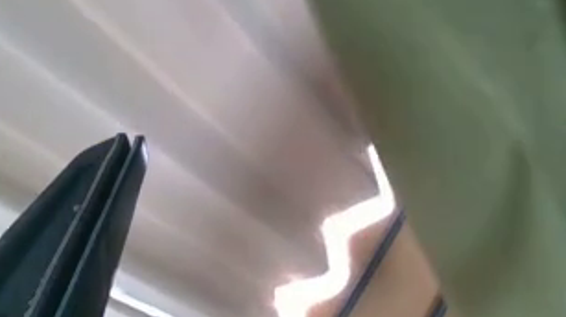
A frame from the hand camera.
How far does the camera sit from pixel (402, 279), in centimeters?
The camera is 116.5 centimeters from pixel (402, 279).

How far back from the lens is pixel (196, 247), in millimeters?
Its depth is about 931 millimeters.

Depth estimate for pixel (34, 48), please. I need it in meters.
Estimated at 0.679 meters.

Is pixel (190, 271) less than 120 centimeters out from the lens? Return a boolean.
true

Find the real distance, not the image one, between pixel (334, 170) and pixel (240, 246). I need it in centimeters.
24.8 centimeters or so.

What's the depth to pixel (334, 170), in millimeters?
Roughly 1148 millimeters from the viewpoint.

